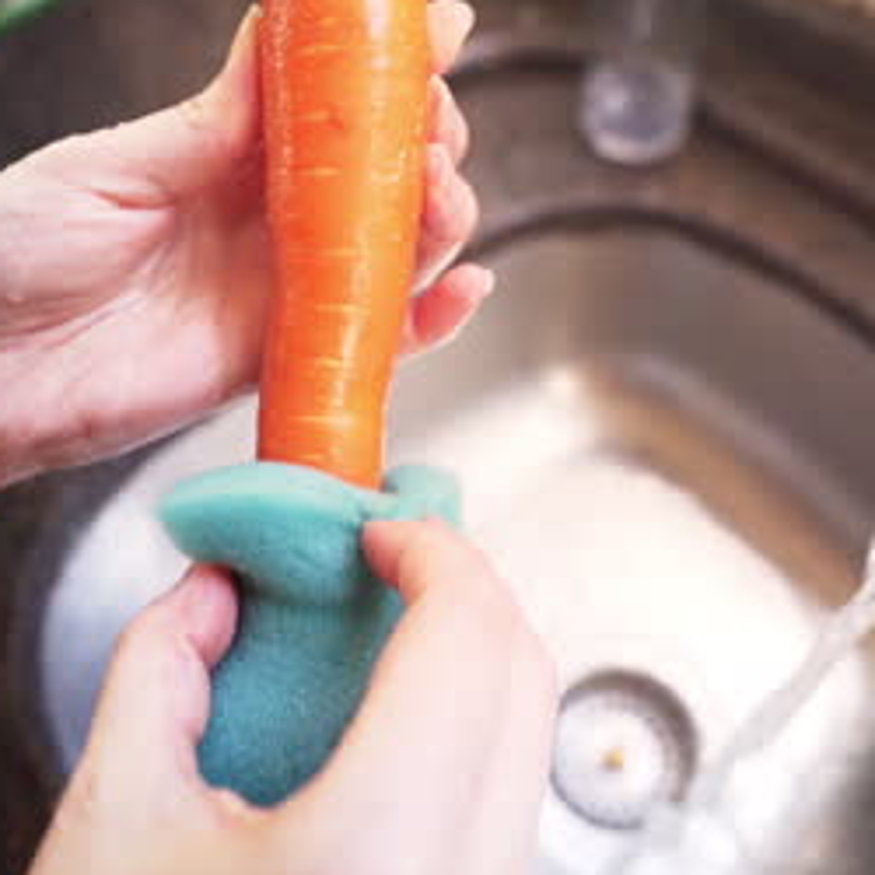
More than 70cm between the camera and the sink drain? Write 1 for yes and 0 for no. 0
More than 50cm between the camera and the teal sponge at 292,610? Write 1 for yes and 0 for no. 0
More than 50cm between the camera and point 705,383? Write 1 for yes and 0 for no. 1
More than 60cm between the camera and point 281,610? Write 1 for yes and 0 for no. 0
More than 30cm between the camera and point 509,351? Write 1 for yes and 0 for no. 1
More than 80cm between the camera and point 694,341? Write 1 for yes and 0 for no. 0
